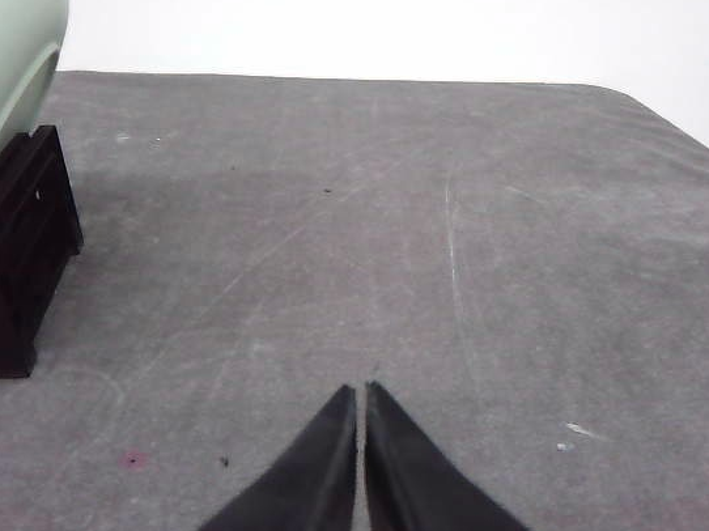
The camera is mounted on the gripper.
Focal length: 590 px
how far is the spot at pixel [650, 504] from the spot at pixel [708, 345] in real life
Approximately 0.125 m
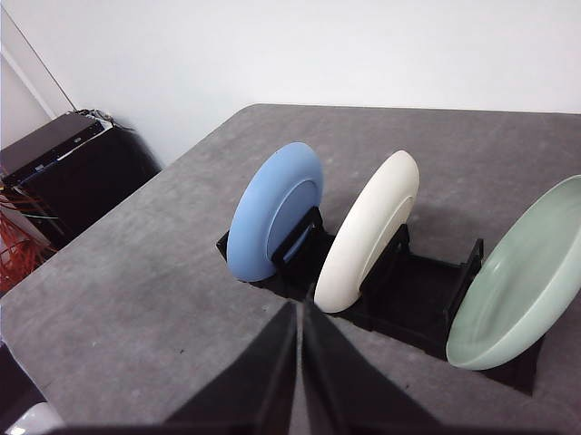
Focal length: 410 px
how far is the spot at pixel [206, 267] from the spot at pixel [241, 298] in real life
Approximately 0.110 m
